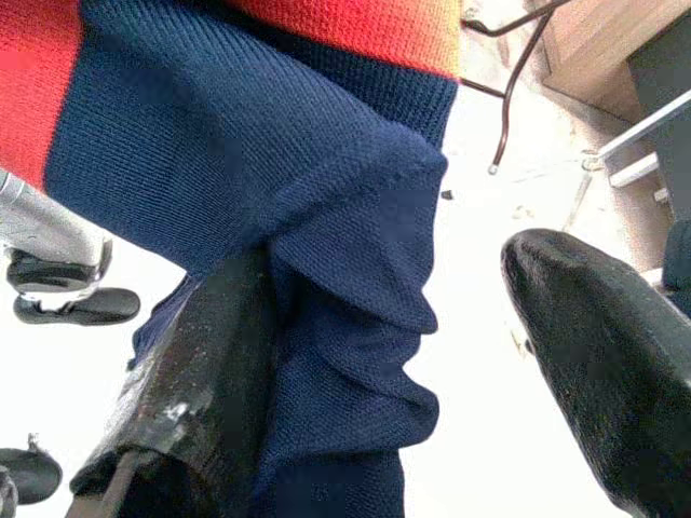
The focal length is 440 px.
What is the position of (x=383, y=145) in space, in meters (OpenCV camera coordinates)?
(0.006, -0.018, 0.073)

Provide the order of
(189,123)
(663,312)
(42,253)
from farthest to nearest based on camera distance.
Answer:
(42,253), (189,123), (663,312)

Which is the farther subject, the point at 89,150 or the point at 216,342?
the point at 89,150

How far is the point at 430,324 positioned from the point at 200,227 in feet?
0.18

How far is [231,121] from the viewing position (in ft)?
0.26

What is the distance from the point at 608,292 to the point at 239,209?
68mm

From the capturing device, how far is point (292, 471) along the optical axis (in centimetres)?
7.8

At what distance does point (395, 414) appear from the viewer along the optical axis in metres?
0.09

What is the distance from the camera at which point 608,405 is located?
0.07m

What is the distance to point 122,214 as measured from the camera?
4.13 inches

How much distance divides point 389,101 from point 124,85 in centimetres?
5.6

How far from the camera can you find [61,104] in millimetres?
96

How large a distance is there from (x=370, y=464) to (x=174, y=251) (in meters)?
0.07

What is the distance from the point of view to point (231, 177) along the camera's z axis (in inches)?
3.45

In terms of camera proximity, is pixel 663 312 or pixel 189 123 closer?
pixel 663 312

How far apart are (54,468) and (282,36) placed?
0.78 m

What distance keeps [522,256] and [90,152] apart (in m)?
0.10

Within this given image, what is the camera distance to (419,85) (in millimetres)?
83

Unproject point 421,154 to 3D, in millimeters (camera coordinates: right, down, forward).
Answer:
(13, -18, 76)

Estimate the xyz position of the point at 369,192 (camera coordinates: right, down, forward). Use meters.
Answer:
(0.004, -0.011, 0.075)

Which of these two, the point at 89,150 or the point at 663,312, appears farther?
the point at 89,150

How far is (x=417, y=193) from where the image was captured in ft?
0.26

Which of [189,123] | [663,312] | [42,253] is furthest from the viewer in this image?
[42,253]
